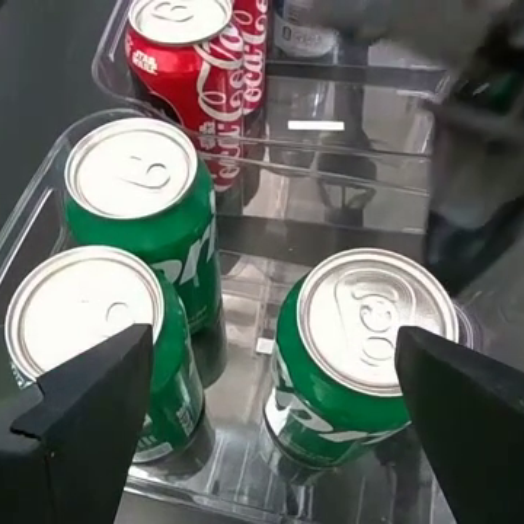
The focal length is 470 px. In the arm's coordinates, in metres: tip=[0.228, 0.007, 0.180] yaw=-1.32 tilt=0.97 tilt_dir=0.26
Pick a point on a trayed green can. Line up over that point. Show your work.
Trayed green can: at (363, 357)
Going straight down, the gripper lands at: (258, 490)
Offset right in the picture: about 0.030 m
Offset up in the picture: about 0.016 m
Picture right, in the arm's axes = (cos(yaw), sin(yaw)) = (cos(-1.32), sin(-1.32)) = (0.248, -0.969)
Picture up, in the arm's axes = (-sin(yaw), cos(yaw)) = (0.969, 0.248)
Move = offset right * picture right + offset up * picture up = 0.030 * (0.248, -0.969) + 0.016 * (0.969, 0.248) = (0.023, -0.025) m
Goal = tip + move = (0.228, 0.007) + (0.023, -0.025) = (0.251, -0.018) m
Distance to move = sqrt(0.023^2 + (-0.025)^2) = 0.034 m
Lined up before moving (within 0.02 m)? 0.034 >= 0.02, so no
